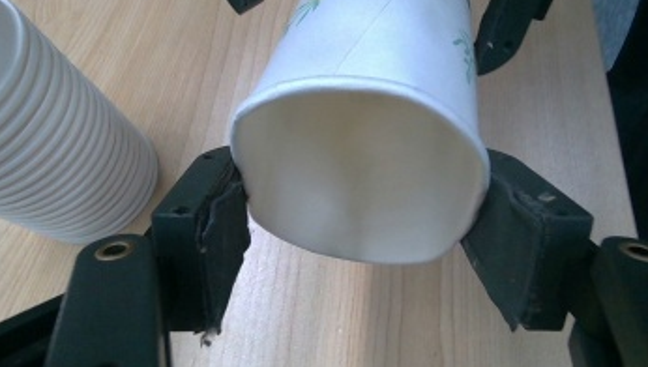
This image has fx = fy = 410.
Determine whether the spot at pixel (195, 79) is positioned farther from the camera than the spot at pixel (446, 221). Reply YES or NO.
YES
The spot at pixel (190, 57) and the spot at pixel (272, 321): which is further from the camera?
the spot at pixel (190, 57)
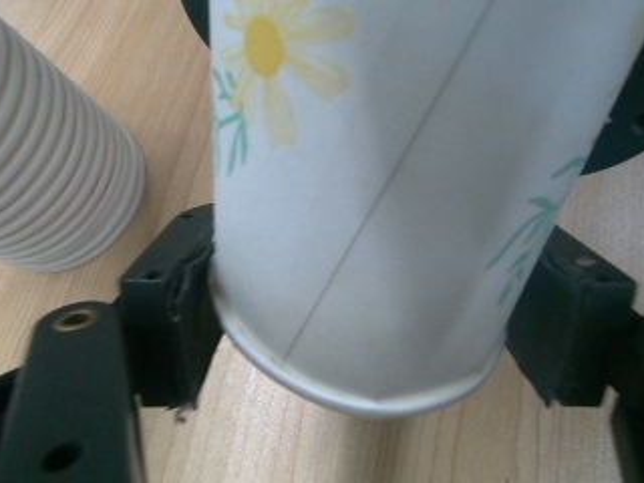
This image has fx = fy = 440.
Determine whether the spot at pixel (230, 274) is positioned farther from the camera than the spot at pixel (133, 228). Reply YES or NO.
NO
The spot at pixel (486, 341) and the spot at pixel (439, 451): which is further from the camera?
the spot at pixel (439, 451)
